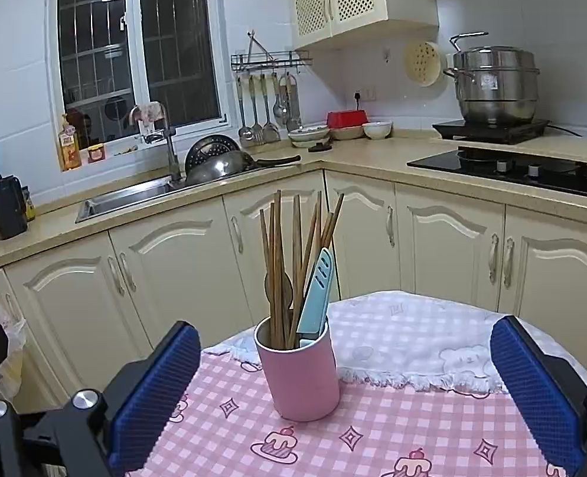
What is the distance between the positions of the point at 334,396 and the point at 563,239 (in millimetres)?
640

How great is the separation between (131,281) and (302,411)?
999 millimetres

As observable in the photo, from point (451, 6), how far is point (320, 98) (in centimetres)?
94.4

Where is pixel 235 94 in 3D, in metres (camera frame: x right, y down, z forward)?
(-0.318, -0.740, 1.778)

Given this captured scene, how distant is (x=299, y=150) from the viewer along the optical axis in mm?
1729

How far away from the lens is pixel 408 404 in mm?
377

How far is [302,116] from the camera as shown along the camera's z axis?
6.481 feet

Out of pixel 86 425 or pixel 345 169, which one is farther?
pixel 345 169

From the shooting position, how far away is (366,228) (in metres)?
1.334

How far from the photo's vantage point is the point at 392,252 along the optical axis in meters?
1.243

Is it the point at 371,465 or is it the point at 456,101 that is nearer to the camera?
the point at 371,465

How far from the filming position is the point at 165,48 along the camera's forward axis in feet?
5.269

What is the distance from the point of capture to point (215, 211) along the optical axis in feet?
4.229

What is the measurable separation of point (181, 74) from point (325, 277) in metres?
1.689

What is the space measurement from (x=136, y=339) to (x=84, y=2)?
159.6 cm

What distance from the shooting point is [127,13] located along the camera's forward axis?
144.6 cm

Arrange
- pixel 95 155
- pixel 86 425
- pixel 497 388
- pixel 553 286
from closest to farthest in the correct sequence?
pixel 86 425 → pixel 497 388 → pixel 553 286 → pixel 95 155

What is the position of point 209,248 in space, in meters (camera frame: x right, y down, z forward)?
(-0.309, 0.039, 1.313)

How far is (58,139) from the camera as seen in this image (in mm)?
1425

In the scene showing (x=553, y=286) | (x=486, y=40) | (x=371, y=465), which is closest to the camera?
(x=371, y=465)

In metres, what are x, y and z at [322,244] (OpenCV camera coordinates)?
(0.032, 0.006, 0.404)

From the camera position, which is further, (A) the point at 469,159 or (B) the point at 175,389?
(A) the point at 469,159

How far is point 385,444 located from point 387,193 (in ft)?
3.069
